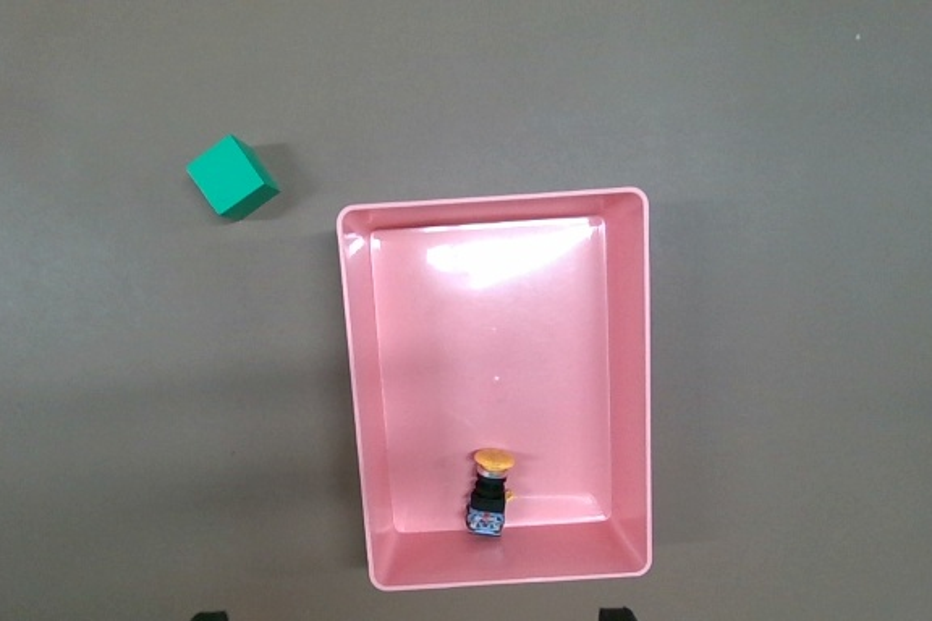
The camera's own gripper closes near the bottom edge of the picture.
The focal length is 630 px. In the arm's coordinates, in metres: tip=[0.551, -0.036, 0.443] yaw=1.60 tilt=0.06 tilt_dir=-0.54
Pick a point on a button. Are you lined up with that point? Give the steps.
Button: pixel (489, 490)
Going straight down, the gripper lands at: (455, 375)
Offset right in the image ≈ 0.031 m
Offset up in the image ≈ -0.109 m
Image right, in the arm's axes = (cos(yaw), sin(yaw)) = (cos(1.60), sin(1.60)) = (-0.029, 1.000)
Image up, in the arm's axes = (-sin(yaw), cos(yaw)) = (-1.000, -0.029)
Move = offset right × image right + offset up × image up = 0.031 × (-0.029, 1.000) + (-0.109) × (-1.000, -0.029) = (0.108, 0.034) m
Target = tip + move = (0.551, -0.036) + (0.108, 0.034) = (0.659, -0.002) m
Distance to move = √(0.108² + 0.034²) = 0.113 m
Lined up (within 0.02 m)? 0.113 ≥ 0.02, so no
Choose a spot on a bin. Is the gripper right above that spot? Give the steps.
Bin: pixel (633, 372)
Going straight down, the gripper lands at: (455, 375)
Offset right in the image ≈ 0.154 m
Offset up in the image ≈ 0.009 m
Image right, in the arm's axes = (cos(yaw), sin(yaw)) = (cos(1.60), sin(1.60)) = (-0.029, 1.000)
Image up, in the arm's axes = (-sin(yaw), cos(yaw)) = (-1.000, -0.029)
Move = offset right × image right + offset up × image up = 0.154 × (-0.029, 1.000) + 0.009 × (-1.000, -0.029) = (-0.013, 0.154) m
Target = tip + move = (0.551, -0.036) + (-0.013, 0.154) = (0.538, 0.118) m
Distance to move = √((-0.013)² + 0.154²) = 0.155 m
Lined up (within 0.02 m)? 0.155 ≥ 0.02, so no
